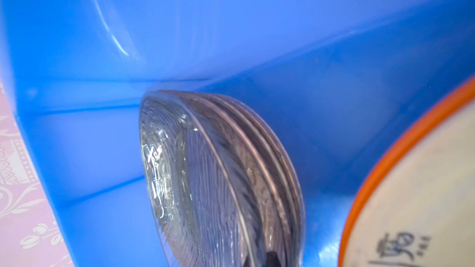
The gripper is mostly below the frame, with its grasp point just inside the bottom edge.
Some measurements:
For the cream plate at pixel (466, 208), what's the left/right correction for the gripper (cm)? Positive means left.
-4.8
